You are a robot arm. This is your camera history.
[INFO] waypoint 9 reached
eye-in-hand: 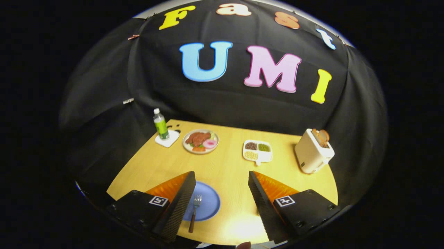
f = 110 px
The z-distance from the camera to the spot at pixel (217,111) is 80 centimeters.
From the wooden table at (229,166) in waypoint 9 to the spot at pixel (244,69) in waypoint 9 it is 62 centimeters.
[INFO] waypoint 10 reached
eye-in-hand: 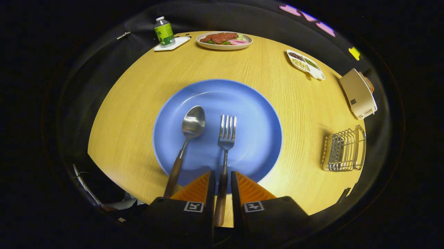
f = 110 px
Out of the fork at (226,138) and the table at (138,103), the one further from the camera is the table.
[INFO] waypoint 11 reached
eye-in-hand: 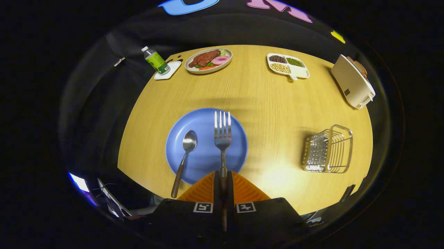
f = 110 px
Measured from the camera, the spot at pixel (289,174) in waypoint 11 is 21 centimeters away.
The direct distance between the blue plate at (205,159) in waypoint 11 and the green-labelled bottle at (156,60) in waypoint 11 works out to 51 centimeters.
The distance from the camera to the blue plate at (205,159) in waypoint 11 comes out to 26 centimeters.
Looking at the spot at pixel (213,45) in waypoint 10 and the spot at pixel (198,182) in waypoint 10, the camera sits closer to the spot at pixel (198,182) in waypoint 10.
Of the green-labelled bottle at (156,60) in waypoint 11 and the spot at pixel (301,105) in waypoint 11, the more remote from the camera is the green-labelled bottle at (156,60) in waypoint 11.
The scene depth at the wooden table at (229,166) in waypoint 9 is 50 centimeters.
